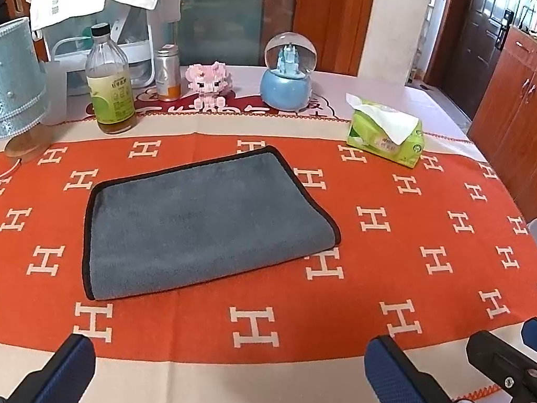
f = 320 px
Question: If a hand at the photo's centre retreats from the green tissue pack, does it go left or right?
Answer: left

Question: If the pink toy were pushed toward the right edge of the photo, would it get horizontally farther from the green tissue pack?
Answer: no

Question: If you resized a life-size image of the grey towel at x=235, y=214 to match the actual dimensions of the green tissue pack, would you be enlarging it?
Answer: no

